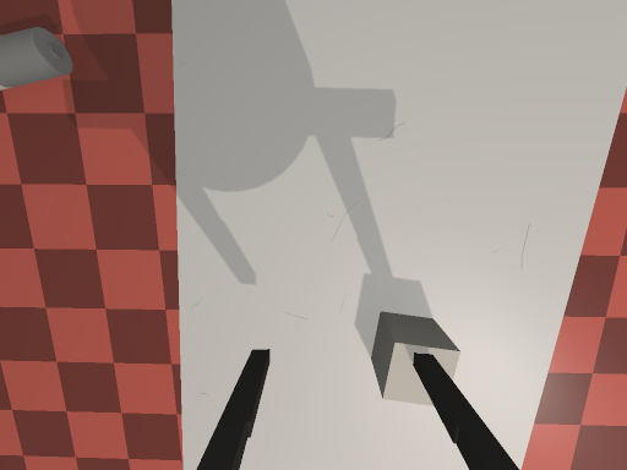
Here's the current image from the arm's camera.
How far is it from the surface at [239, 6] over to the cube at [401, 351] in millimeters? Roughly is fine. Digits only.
176
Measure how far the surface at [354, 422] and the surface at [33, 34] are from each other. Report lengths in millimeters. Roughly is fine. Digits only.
253
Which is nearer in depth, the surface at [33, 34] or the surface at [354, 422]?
surface at [33, 34]
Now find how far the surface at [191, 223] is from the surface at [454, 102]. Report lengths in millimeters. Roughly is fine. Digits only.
147
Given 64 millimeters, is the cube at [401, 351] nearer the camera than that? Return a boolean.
false
